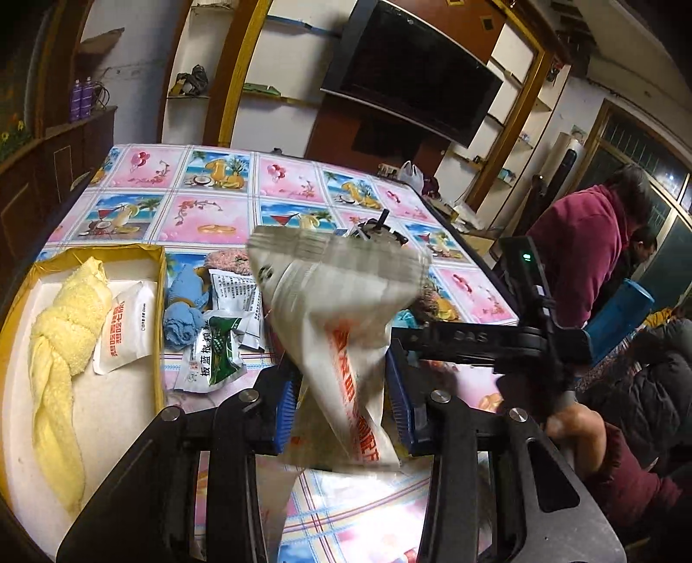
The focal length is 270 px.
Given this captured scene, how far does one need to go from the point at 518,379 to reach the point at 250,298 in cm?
23.6

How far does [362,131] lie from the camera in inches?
60.39

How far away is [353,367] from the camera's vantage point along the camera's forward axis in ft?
0.320

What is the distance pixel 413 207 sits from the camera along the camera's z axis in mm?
636

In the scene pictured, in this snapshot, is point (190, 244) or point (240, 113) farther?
point (240, 113)

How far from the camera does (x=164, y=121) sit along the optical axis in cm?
94.6

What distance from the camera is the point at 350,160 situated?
1.667 metres

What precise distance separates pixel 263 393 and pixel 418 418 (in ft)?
0.162

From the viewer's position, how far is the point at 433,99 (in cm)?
136.0

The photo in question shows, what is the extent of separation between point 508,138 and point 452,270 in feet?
7.247

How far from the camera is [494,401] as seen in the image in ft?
0.869

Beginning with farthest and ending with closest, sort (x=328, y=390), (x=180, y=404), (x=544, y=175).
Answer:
(x=544, y=175) → (x=180, y=404) → (x=328, y=390)

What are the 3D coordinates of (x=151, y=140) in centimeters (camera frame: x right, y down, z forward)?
(-113.6, -84.3, 110.3)

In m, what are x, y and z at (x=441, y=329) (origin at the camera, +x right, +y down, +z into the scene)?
(0.067, 0.031, 0.170)

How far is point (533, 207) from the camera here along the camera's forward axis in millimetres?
608

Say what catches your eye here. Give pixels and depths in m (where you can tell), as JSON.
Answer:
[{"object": "yellow twisted towel", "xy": [61, 329]}, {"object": "white pouch", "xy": [126, 329], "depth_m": 0.160}, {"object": "yellow-rimmed box", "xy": [162, 277], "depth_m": 0.192}]

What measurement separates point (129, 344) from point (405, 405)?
200mm

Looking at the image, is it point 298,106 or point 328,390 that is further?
point 298,106
